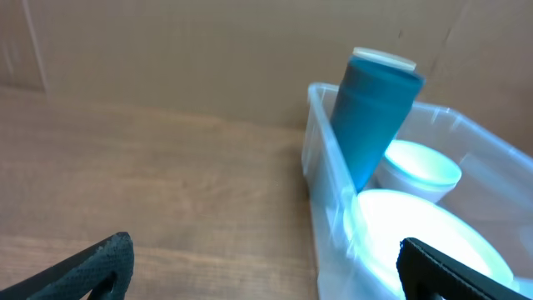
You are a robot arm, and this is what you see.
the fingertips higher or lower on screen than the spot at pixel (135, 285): higher
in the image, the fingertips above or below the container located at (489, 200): below
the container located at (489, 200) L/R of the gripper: right
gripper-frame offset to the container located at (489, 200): right 32.8 cm / down 16.8 cm / forward 25.3 cm
